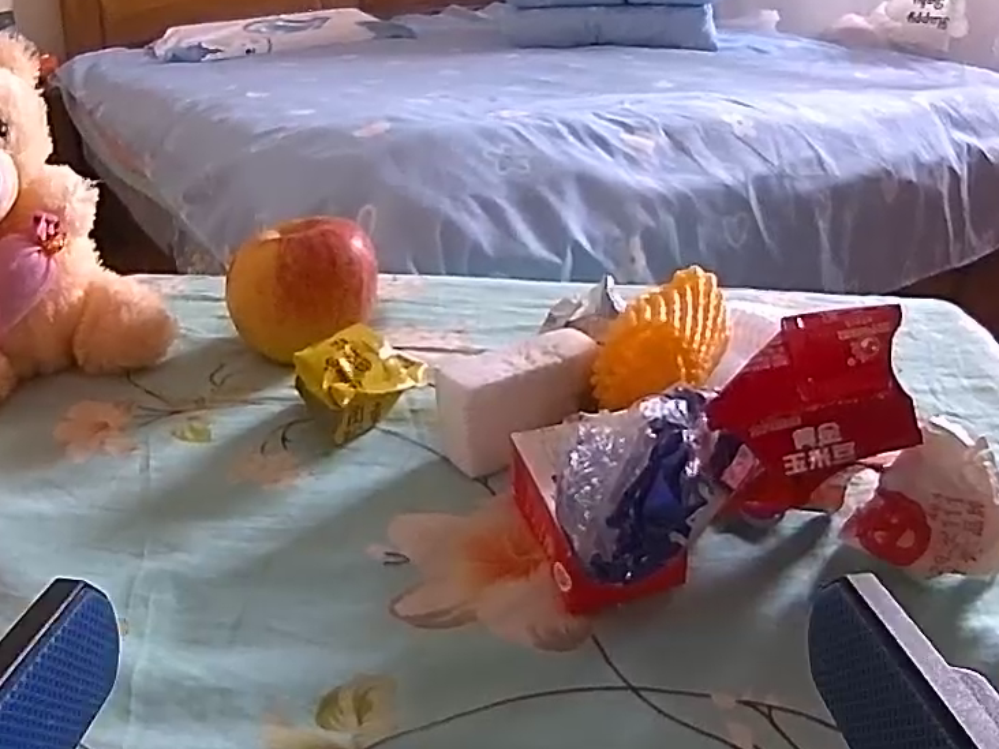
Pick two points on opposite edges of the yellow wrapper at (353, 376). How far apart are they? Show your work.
True span ~ 5.1 cm
Opposite edges: (311, 407), (392, 349)
Span in pixels = sqrt((392 - 311)**2 + (407 - 349)**2) = 100 px
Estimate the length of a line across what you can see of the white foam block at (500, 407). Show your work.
True span ~ 7.2 cm
Opposite edges: (438, 424), (587, 386)
Span in pixels = sqrt((587 - 438)**2 + (424 - 386)**2) = 154 px
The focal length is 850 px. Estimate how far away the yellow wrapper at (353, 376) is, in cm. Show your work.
Distance = focal length * true span / span in pixels = 850 * 5.1 / 100 = 43.4 cm
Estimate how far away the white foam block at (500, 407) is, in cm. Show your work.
Distance = focal length * true span / span in pixels = 850 * 7.2 / 154 = 39.7 cm
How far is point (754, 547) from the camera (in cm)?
32.7
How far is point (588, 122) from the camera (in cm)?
81.3
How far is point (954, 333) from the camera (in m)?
0.489
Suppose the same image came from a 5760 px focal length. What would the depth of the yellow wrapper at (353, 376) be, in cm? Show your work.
Distance = focal length * true span / span in pixels = 5760 * 5.1 / 100 = 293.8 cm
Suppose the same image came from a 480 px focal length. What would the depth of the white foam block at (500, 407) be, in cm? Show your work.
Distance = focal length * true span / span in pixels = 480 * 7.2 / 154 = 22.4 cm
